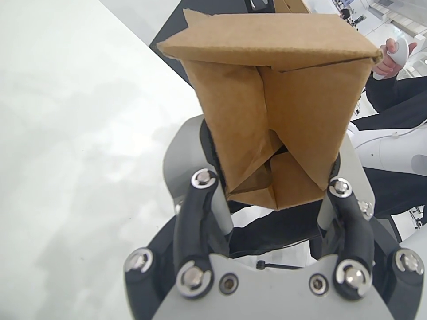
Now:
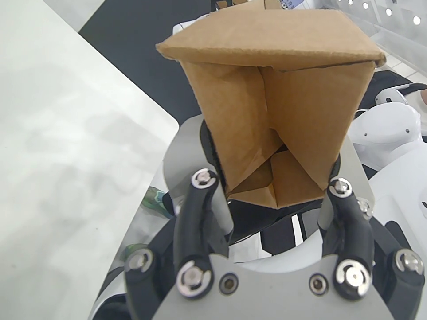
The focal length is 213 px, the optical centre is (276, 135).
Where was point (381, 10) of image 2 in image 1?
out of view
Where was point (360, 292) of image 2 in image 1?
on the gripper
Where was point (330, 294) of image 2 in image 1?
on the gripper
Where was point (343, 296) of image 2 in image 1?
on the gripper
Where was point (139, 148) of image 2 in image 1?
hidden
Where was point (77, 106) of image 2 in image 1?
[145, 113]
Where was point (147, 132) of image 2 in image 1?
hidden
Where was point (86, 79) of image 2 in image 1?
[153, 88]
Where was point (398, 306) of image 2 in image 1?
on the gripper
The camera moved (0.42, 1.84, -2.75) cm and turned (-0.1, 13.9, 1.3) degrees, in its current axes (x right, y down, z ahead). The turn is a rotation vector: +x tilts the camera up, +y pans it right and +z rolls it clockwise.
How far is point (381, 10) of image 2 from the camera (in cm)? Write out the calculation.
In image 1: out of view, so can't triangulate
Depth ≈ 579.4 cm
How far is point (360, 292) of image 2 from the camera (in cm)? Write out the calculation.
In image 1: it moves with the camera, so can't triangulate
Depth ≈ 5.4 cm
